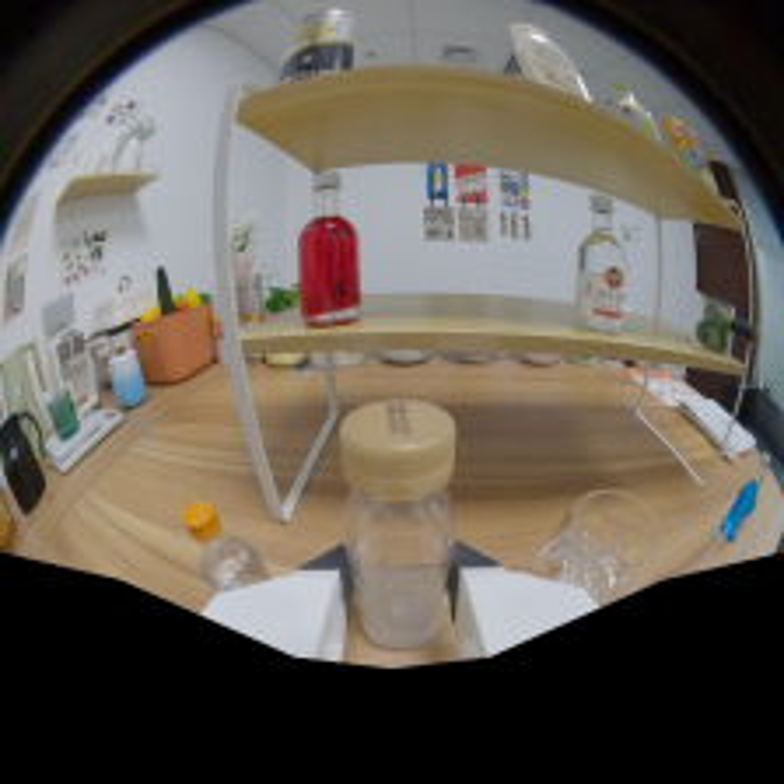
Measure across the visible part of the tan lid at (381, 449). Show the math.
Actual size ≈ 3.2 cm
Endpoints: (341, 449), (453, 449)
Size in the image = 453 − 341 = 112 px
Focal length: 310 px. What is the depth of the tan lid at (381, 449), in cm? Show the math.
Depth = focal length × actual size / size in the image = 310 × 3.2 / 112 = 8.9 cm
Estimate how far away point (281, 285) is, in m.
1.934
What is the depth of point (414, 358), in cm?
58.8
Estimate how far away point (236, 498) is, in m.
0.259
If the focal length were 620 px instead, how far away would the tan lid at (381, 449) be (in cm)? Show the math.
Depth = focal length × actual size / size in the image = 620 × 3.2 / 112 = 17.7 cm
